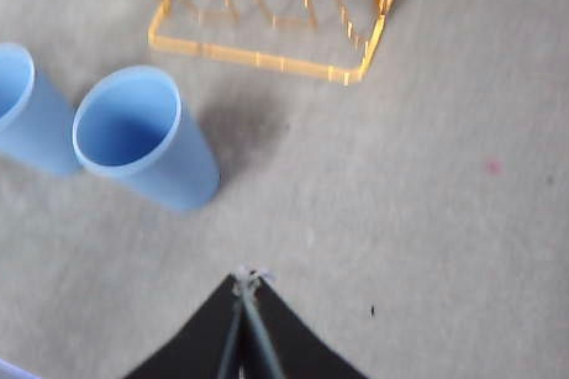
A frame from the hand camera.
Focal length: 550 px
The blue cup at <136, 135> lies to the gripper's left.
Counting only the direction the gripper points, the blue cup at <136, 135> is ahead of the jaw tips by 31 centimetres.
